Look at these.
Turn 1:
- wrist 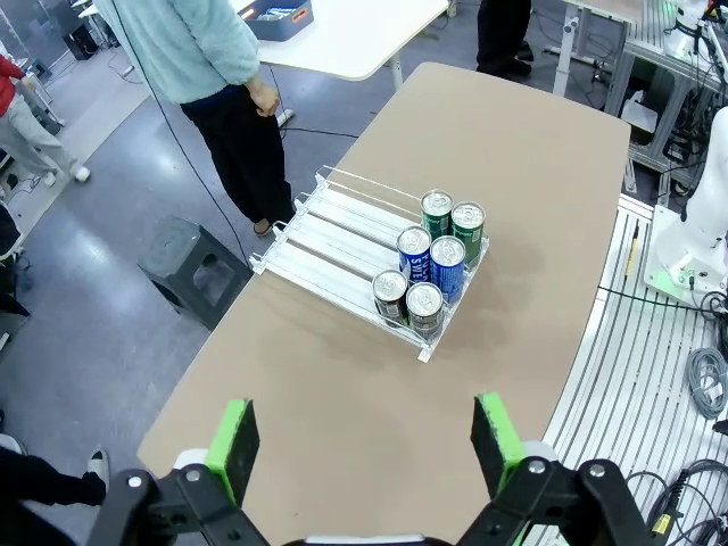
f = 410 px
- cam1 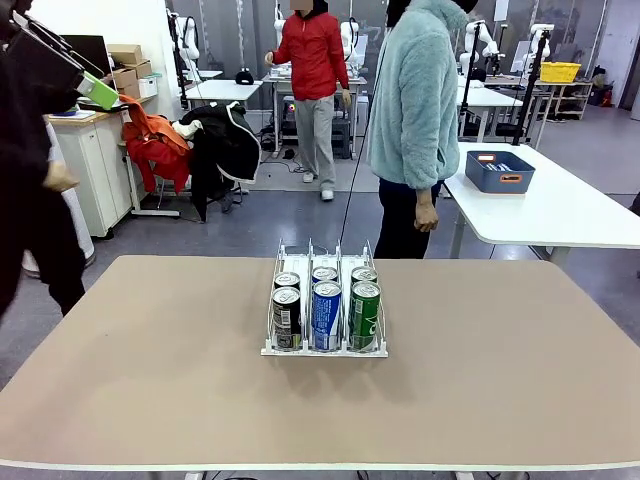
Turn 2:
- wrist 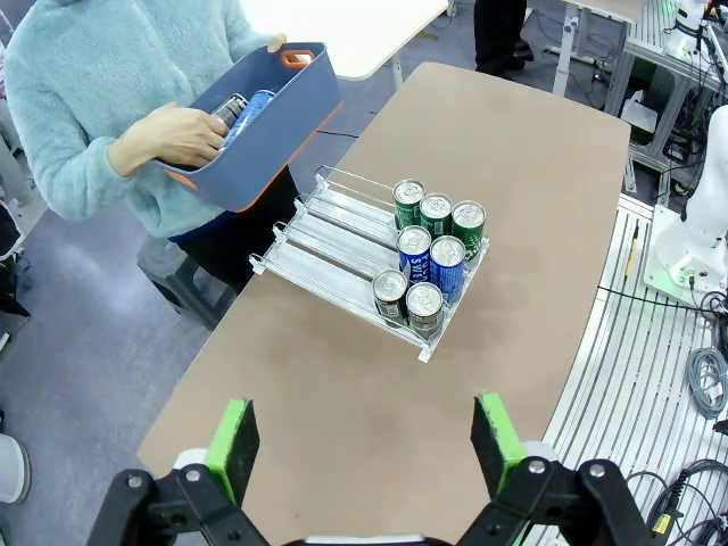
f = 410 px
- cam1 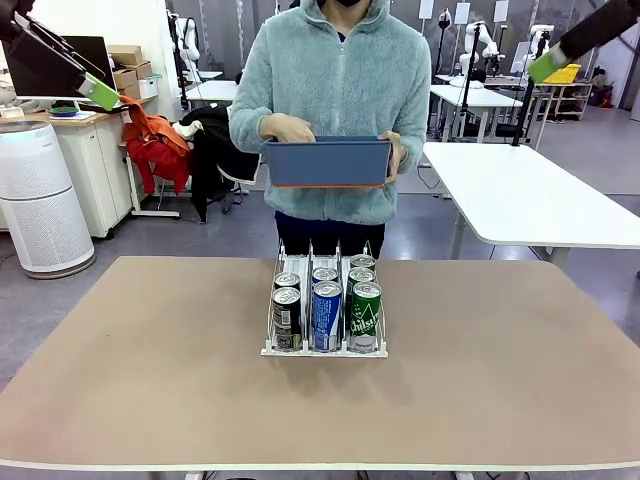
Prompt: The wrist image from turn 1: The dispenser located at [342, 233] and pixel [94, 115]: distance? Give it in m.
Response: 3.54 m

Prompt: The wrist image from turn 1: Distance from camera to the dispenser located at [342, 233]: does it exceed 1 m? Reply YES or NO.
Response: NO

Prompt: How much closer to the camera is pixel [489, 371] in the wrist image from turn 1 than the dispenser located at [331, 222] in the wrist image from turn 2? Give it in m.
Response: 0.18 m

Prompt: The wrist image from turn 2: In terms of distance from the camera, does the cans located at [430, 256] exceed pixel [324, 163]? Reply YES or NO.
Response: NO

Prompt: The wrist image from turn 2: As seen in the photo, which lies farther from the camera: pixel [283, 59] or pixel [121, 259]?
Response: pixel [121, 259]

